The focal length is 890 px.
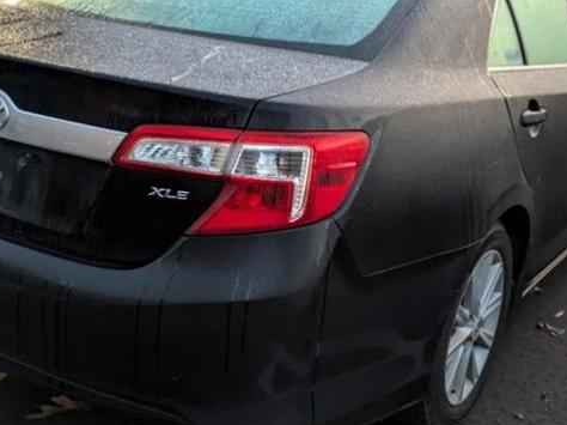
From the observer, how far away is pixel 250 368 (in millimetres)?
2166

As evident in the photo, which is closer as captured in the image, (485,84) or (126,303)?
(126,303)

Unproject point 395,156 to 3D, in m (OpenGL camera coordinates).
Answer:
(0.30, 0.15, -2.39)

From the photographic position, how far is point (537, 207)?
337 centimetres

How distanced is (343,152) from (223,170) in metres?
0.32

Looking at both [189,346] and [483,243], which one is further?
[483,243]

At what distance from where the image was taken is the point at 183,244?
2158 millimetres

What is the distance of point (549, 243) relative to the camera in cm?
376

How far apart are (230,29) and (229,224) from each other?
0.85 m

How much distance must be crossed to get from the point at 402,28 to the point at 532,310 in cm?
216

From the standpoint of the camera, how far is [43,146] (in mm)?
2273

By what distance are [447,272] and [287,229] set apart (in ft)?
2.36

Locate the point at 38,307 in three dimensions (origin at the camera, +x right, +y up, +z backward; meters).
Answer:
(-0.63, -0.24, -2.29)

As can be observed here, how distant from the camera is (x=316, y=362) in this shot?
7.35 feet

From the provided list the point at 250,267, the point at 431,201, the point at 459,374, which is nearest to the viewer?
the point at 250,267

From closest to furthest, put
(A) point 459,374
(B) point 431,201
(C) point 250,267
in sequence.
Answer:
(C) point 250,267, (B) point 431,201, (A) point 459,374

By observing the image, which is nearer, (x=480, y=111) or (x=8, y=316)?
(x=8, y=316)

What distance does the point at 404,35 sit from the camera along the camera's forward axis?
266 centimetres

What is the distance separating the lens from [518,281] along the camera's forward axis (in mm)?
3501

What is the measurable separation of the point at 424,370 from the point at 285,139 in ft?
3.14

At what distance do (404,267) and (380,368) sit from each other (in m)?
0.29

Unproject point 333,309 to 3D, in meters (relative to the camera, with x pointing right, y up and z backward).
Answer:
(0.12, -0.24, -2.24)

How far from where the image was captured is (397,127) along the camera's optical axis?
2.41 meters
